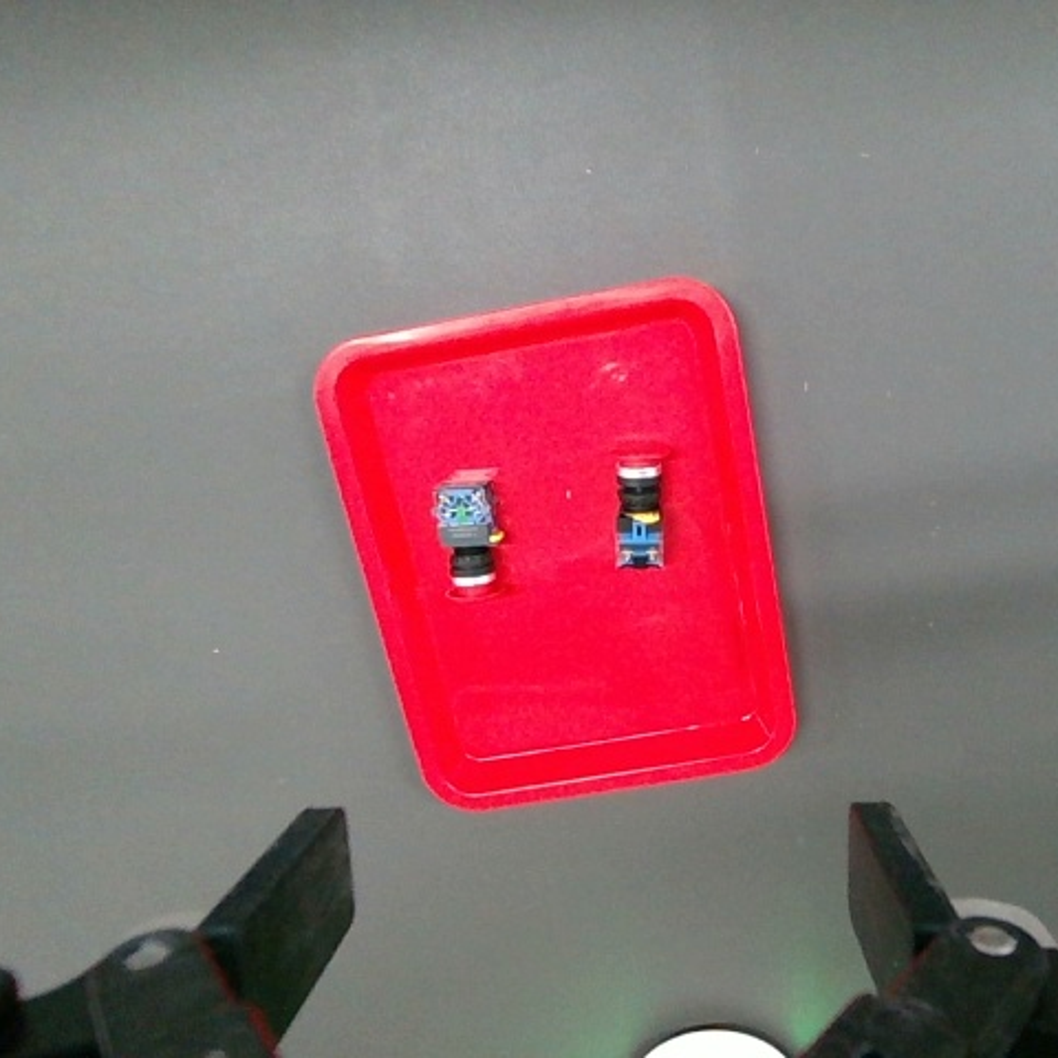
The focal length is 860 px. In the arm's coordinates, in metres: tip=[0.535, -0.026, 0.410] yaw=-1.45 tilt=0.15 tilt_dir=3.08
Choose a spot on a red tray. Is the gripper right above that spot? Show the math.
Red tray: at (589, 677)
Where the gripper would land: (657, 494)
Offset right in the picture ≈ -0.052 m
Offset up in the picture ≈ -0.139 m
Picture right, in the arm's axes = (cos(yaw), sin(yaw)) = (cos(-1.45), sin(-1.45)) = (0.121, -0.993)
Picture up, in the arm's axes = (-sin(yaw), cos(yaw)) = (0.993, 0.121)
Move = offset right * picture right + offset up * picture up = -0.052 * (0.121, -0.993) + (-0.139) * (0.993, 0.121) = (-0.144, 0.035) m
New position = tip + move = (0.535, -0.026) + (-0.144, 0.035) = (0.391, 0.009) m
Length of the move = sqrt((-0.144)^2 + 0.035^2) = 0.148 m
Lined up (within 0.02 m)? 0.148 >= 0.02, so no
